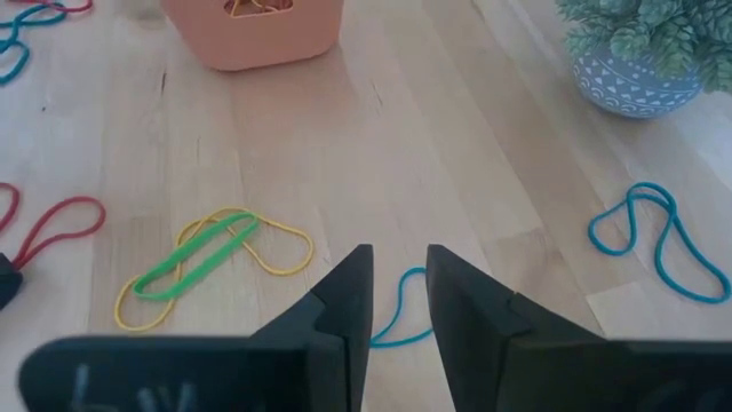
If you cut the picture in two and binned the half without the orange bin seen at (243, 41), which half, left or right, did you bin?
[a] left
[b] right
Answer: b
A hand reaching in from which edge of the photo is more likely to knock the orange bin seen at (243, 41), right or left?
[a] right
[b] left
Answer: b
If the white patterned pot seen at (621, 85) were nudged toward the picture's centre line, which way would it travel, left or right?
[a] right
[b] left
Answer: b
